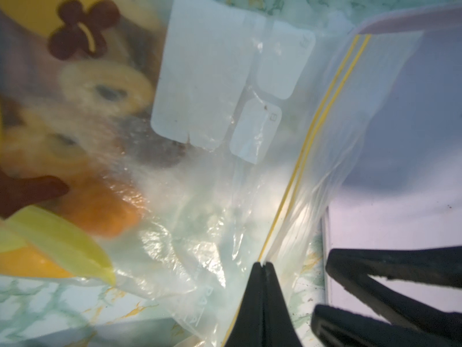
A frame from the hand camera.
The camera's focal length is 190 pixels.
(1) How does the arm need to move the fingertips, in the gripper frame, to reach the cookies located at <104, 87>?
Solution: Left: 77 millimeters, up: 76 millimeters and forward: 40 millimeters
